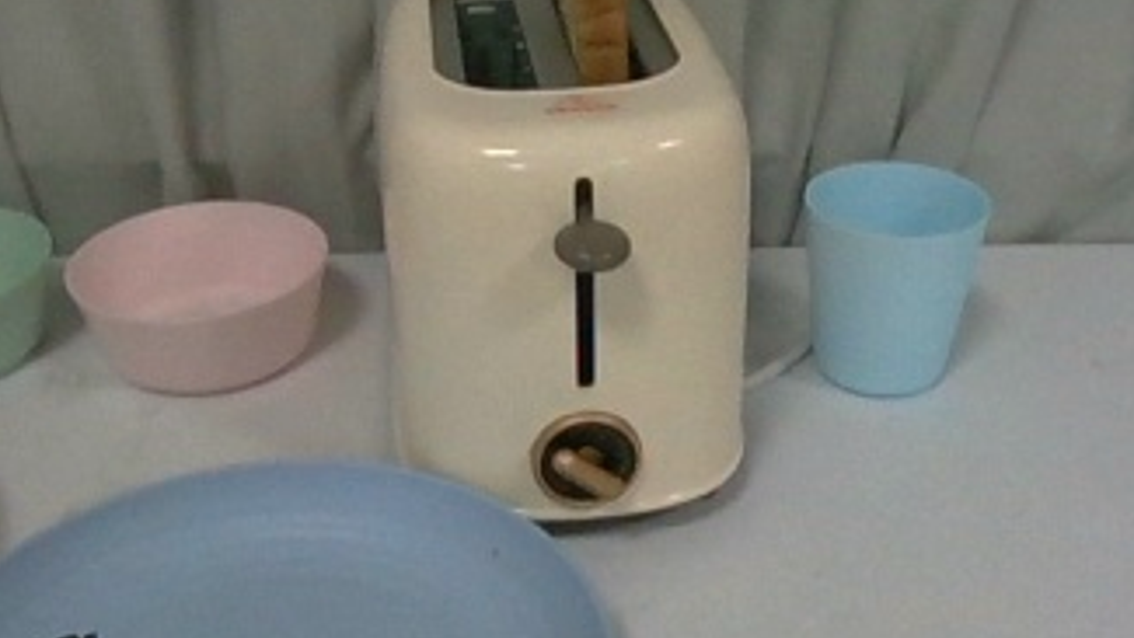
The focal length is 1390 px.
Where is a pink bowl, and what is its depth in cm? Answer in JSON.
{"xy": [162, 266], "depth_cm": 67.5}
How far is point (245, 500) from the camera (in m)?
0.515
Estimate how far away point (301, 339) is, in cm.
63.3
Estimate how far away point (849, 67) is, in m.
0.646
